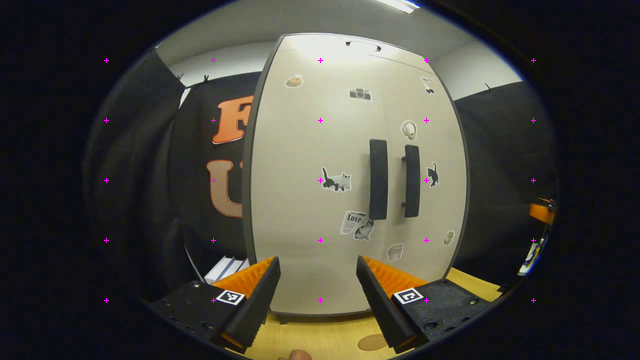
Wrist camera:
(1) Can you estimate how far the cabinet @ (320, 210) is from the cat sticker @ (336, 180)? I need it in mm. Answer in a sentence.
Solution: I get 57 mm.
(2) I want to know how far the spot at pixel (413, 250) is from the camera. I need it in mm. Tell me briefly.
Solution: Approximately 263 mm.
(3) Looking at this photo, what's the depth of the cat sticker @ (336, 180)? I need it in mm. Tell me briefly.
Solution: 247 mm.
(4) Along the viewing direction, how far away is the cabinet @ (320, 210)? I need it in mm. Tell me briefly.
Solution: 243 mm.
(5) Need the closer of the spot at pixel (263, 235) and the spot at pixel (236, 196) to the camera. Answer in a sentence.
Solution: It's the spot at pixel (263, 235).
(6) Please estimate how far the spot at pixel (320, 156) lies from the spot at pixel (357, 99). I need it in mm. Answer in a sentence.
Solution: It's about 151 mm.
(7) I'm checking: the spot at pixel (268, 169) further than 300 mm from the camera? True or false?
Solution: false
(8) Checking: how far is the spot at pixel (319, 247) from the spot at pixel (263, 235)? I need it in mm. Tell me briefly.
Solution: About 94 mm apart.
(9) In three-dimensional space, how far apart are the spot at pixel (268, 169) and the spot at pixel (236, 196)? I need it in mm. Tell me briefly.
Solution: Estimated: 557 mm.
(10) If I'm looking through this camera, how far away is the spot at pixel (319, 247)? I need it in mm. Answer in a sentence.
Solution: I'd say 241 mm.
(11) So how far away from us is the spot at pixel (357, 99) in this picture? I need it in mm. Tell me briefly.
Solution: Somewhere near 261 mm.
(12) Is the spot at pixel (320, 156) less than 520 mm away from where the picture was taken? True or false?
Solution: true
